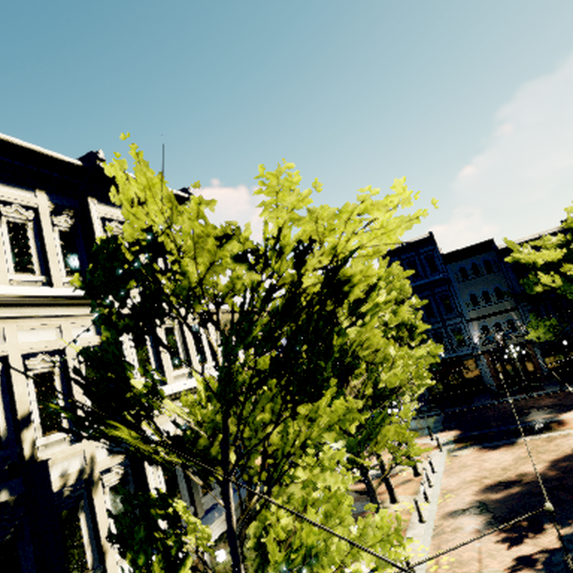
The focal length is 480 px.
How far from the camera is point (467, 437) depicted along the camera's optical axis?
101ft

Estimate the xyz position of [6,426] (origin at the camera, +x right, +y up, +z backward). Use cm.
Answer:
(-579, -286, -938)

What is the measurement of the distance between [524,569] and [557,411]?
63.8ft

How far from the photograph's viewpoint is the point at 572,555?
604 inches

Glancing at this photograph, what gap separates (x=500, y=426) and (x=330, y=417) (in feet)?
83.9

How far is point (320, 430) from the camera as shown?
32.0 ft

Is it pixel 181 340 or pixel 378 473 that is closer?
pixel 181 340

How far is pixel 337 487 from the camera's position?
33.4 ft

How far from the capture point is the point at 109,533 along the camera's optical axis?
32.8 ft

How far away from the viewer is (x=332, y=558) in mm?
9256

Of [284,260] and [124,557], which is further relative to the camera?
[124,557]

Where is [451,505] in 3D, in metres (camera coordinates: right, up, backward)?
(6.57, -8.88, -21.16)

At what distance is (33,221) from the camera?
456 inches

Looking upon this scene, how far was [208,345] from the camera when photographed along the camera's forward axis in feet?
56.6

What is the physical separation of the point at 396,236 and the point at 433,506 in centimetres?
1613

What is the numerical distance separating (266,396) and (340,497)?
2449 millimetres

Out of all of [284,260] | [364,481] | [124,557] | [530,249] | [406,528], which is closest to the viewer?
[284,260]

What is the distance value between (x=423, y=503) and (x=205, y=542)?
13679 mm

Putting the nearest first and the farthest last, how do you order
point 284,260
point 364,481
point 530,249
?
point 284,260 < point 364,481 < point 530,249

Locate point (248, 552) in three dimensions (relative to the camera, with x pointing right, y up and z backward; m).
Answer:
(-1.32, -8.40, -15.65)

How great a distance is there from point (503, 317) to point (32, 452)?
4070cm

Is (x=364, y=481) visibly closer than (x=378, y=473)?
Yes

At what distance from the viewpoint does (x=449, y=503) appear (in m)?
21.4
